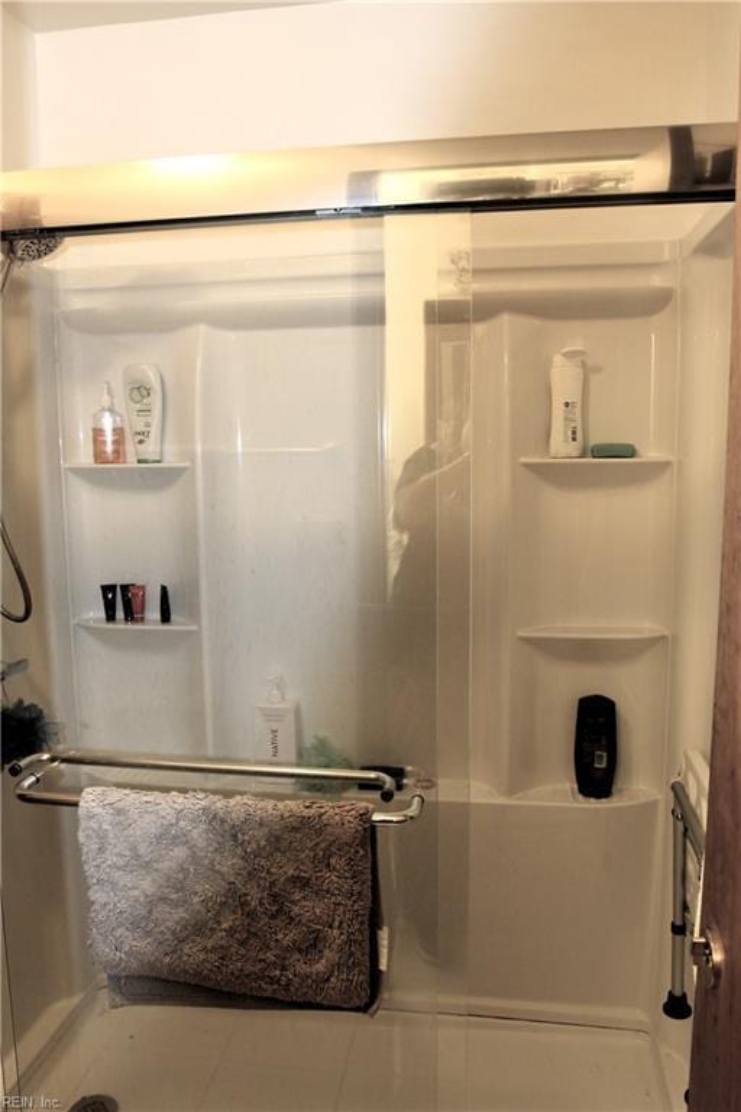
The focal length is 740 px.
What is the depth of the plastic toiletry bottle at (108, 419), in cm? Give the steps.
Edges: (106, 383), (110, 465)
Physical span ≈ 18.0 cm
Apparent span = √((110 - 106)² + (465 - 383)²) = 82 px
Distance from the camera = focal length × physical span / apparent span = 740 × 18.0 / 82 = 162.4 cm
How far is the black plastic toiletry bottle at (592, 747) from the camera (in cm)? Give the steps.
Edges: (596, 694), (595, 800)
Physical span ≈ 25.0 cm
Apparent span = √((596 - 595)² + (800 - 694)²) = 106 px
Distance from the camera = focal length × physical span / apparent span = 740 × 25.0 / 106 = 174.5 cm
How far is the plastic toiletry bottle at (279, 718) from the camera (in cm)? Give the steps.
Edges: (276, 673), (276, 763)
Physical span ≈ 18.8 cm
Apparent span = 763 - 673 = 90 px
Distance from the camera = focal length × physical span / apparent span = 740 × 18.8 / 90 = 154.6 cm
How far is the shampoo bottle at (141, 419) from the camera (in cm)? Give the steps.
Edges: (142, 363), (147, 463)
Physical span ≈ 21.7 cm
Apparent span = √((147 - 142)² + (463 - 363)²) = 100 px
Distance from the camera = focal length × physical span / apparent span = 740 × 21.7 / 100 = 160.6 cm
